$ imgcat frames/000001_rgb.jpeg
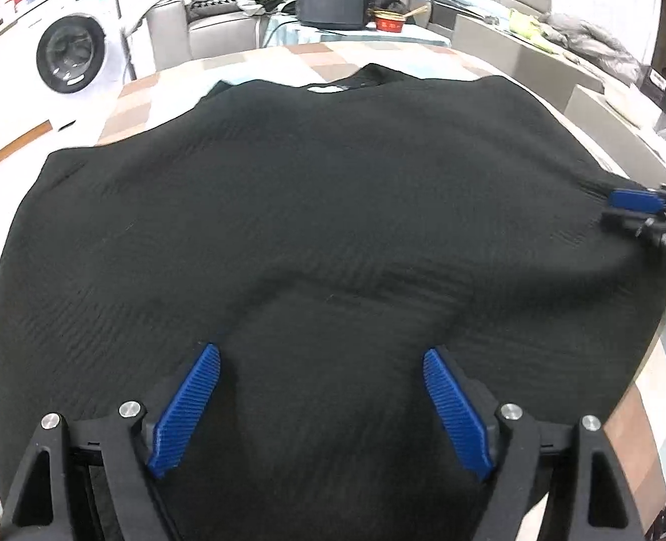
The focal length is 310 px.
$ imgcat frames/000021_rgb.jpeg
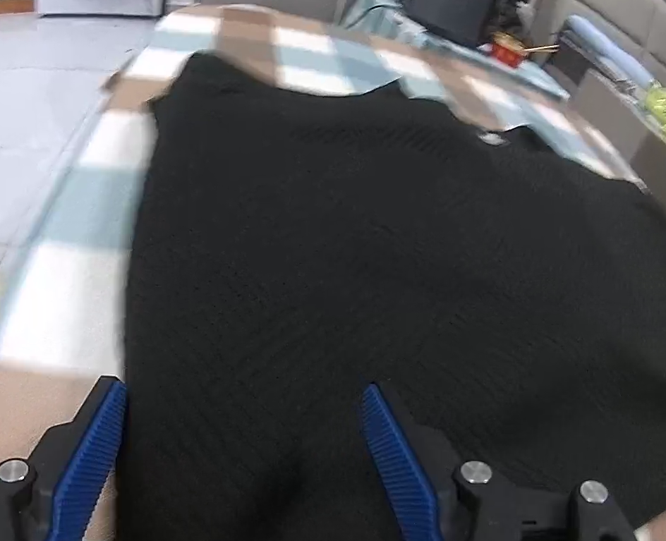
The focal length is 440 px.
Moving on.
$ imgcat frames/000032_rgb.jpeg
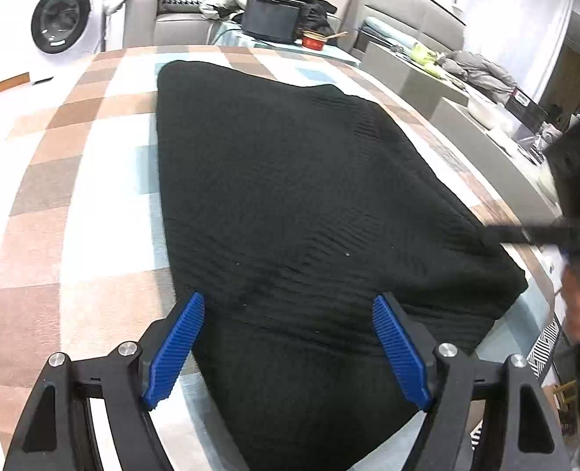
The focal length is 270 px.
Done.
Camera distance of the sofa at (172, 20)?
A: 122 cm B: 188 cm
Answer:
A: 122 cm
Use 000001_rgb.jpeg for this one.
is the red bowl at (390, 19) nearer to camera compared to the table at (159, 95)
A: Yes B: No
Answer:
B: No
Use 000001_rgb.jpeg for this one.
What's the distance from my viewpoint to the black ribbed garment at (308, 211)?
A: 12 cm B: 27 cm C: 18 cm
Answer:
C: 18 cm
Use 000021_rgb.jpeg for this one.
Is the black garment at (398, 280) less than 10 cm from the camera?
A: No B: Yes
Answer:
A: No
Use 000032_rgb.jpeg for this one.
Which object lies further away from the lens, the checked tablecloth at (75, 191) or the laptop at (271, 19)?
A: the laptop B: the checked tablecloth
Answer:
A: the laptop
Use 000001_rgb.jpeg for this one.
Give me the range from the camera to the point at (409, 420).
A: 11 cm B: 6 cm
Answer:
A: 11 cm
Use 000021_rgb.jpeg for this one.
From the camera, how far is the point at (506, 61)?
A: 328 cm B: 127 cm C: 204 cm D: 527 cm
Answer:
B: 127 cm
